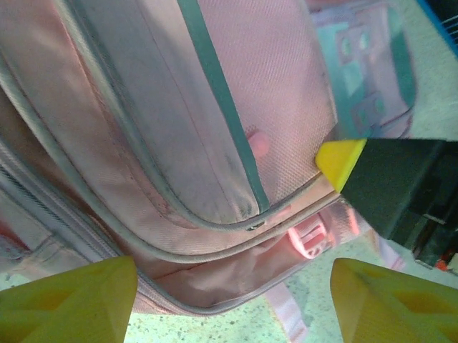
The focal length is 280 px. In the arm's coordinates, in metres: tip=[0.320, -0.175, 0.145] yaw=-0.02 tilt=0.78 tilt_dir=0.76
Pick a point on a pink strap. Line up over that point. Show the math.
Pink strap: at (290, 314)
Going straight down, the gripper lands at: (161, 240)
Gap right in the picture ≈ 0.162 m
Gap up in the picture ≈ -0.106 m
Picture right, in the arm's axes = (cos(yaw), sin(yaw)) = (cos(-0.02), sin(-0.02)) = (1.000, -0.020)
Picture up, in the arm's axes = (-sin(yaw), cos(yaw)) = (0.020, 1.000)
Move = gap right · picture right + gap up · picture up = 0.162 · (1.000, -0.020) + (-0.106) · (0.020, 1.000) = (0.160, -0.109) m
New position = tip + move = (0.320, -0.175) + (0.160, -0.109) = (0.480, -0.284) m
Length of the move = √(0.160² + (-0.109)²) = 0.194 m
Lined up to begin with (within 0.02 m)? 0.194 ≥ 0.02, so no
